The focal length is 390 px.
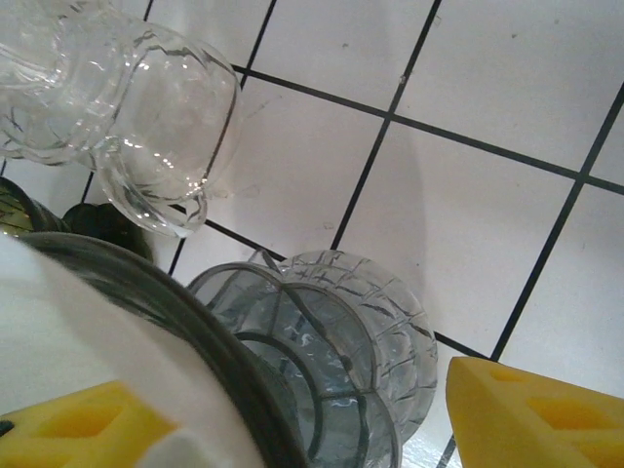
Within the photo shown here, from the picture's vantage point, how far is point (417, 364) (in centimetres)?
18.6

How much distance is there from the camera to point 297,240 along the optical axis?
231 millimetres

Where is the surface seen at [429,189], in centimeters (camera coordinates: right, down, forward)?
(6.3, -2.6, 20.6)

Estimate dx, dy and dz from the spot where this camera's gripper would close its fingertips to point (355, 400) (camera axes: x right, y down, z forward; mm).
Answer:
(11, 15, 24)

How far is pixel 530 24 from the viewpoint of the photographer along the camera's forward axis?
0.629ft

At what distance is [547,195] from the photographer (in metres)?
0.186

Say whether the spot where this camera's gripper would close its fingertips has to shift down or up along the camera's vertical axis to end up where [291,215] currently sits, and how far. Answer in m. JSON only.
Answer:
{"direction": "up", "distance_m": 0.048}

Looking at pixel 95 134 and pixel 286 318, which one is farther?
pixel 95 134

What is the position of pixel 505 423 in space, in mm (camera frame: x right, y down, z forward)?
(33, 32, 66)

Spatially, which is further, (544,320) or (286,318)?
(544,320)

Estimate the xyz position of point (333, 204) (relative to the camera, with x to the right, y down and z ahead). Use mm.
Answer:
(13, -20, 224)

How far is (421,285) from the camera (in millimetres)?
206

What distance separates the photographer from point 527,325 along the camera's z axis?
0.187 metres

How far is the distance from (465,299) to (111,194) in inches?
7.16

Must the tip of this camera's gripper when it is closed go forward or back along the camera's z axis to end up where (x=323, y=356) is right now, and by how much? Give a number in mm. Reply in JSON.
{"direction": "forward", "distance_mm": 27}

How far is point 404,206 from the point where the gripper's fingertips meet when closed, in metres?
0.137

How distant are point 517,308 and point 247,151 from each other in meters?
0.178

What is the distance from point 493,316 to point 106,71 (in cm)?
21.6

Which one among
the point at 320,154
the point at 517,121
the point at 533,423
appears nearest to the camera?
the point at 533,423

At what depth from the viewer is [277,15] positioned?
0.241 m

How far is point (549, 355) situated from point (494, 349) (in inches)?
0.95

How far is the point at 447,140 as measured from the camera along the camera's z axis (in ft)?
0.668

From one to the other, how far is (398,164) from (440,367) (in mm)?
111

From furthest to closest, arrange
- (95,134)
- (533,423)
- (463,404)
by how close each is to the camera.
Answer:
(95,134) → (463,404) → (533,423)

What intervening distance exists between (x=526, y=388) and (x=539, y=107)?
0.166 metres

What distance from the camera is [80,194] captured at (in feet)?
0.969

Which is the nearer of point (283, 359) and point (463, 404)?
point (463, 404)
